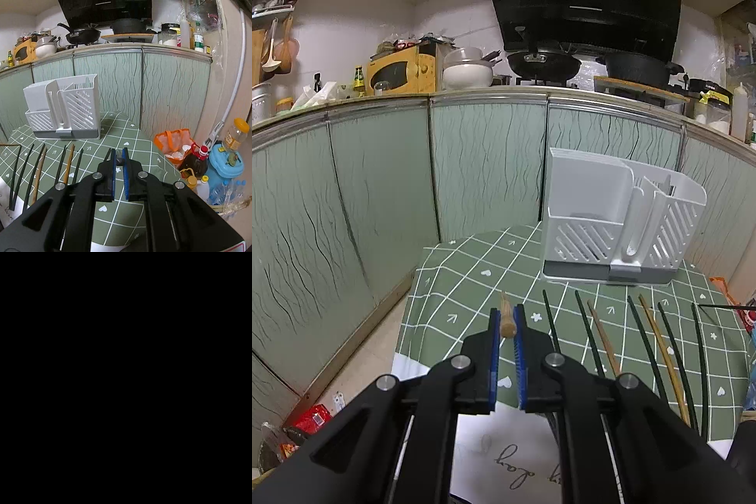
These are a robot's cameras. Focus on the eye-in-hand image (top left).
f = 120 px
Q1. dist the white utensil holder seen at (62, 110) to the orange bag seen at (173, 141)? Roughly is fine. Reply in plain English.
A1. The distance from the white utensil holder seen at (62, 110) to the orange bag seen at (173, 141) is 60 centimetres.

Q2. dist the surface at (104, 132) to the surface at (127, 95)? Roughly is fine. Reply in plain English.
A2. The distance from the surface at (104, 132) to the surface at (127, 95) is 41 centimetres.

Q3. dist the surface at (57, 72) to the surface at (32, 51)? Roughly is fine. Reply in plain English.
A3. The distance from the surface at (57, 72) to the surface at (32, 51) is 59 centimetres.

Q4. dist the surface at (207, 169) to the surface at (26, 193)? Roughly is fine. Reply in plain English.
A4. The distance from the surface at (207, 169) to the surface at (26, 193) is 80 centimetres.

